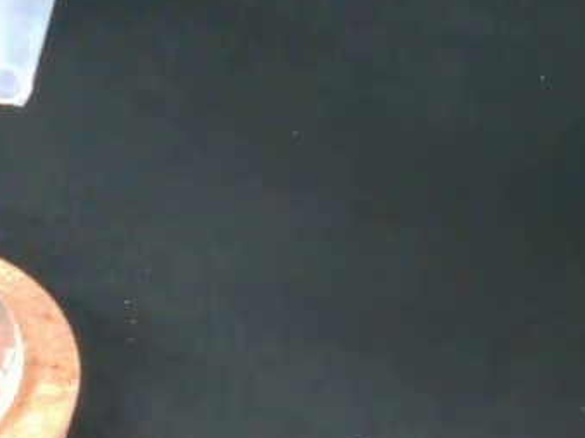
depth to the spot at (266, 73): 0.42 m
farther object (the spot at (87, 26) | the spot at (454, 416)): the spot at (87, 26)
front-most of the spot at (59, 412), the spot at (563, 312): the spot at (59, 412)
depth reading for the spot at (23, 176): 0.35 m
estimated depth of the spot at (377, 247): 0.38 m
